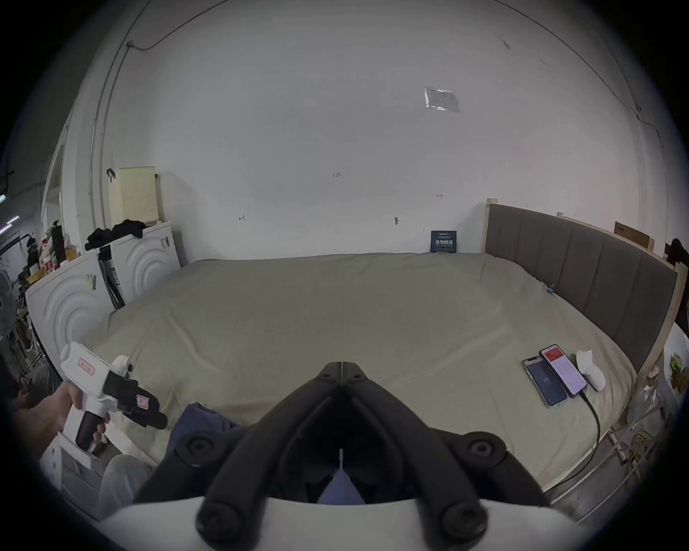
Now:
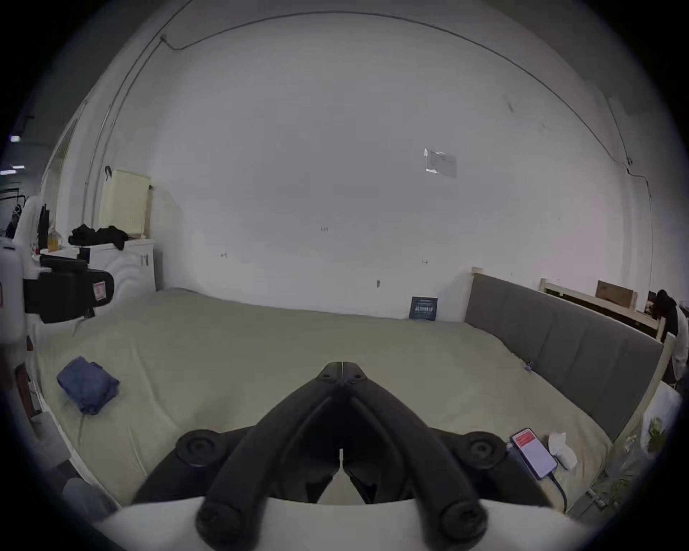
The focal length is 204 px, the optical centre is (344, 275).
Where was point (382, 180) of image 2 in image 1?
[385, 121]
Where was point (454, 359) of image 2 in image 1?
[478, 283]
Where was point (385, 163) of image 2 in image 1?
[386, 104]
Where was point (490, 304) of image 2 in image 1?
[508, 233]
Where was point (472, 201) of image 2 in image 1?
[478, 134]
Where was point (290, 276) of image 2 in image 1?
[309, 225]
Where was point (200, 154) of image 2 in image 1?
[198, 131]
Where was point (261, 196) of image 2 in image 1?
[269, 155]
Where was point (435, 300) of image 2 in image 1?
[454, 233]
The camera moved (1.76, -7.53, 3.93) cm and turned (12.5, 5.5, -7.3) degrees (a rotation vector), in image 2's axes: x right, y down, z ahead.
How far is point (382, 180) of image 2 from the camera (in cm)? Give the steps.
Same point in image 1: (385, 121)
Lens distortion: too large to triangulate
Estimated depth ≈ 110.2 cm
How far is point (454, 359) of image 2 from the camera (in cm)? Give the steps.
Same point in image 1: (478, 283)
Lens distortion: too large to triangulate
Estimated depth ≈ 67.2 cm
